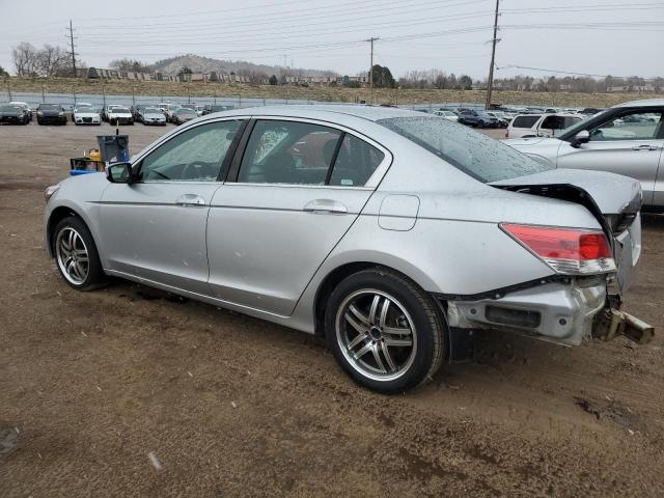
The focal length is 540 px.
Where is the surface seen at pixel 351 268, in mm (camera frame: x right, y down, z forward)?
(109, 109, 3055)

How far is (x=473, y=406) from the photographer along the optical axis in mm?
2980

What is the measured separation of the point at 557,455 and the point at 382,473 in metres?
0.86

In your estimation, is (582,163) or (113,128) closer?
(582,163)

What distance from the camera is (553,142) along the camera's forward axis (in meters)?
7.74

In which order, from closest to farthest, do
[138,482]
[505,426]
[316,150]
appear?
[138,482], [505,426], [316,150]

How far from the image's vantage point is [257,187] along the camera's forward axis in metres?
3.42

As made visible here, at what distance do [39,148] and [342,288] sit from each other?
67.0 feet

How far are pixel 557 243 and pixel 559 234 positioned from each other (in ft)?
0.13

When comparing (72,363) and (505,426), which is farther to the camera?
(72,363)

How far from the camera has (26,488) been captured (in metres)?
2.33

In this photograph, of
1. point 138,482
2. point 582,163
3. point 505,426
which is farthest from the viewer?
point 582,163

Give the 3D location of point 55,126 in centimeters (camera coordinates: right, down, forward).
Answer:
(-1874, -833, 3631)

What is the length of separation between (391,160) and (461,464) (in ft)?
5.22

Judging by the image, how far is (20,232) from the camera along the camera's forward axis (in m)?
6.91

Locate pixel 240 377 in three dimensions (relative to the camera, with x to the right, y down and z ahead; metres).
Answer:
(-0.57, 0.79, 3.30)

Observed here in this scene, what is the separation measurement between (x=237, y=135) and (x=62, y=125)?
38468mm

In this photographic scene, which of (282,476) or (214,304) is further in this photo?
(214,304)

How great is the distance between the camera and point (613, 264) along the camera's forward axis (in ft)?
8.57

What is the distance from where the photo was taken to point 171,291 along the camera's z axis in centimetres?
405

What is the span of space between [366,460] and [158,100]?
64.3 m

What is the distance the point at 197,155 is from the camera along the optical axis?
3904 millimetres

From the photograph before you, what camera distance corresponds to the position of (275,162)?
3.47m
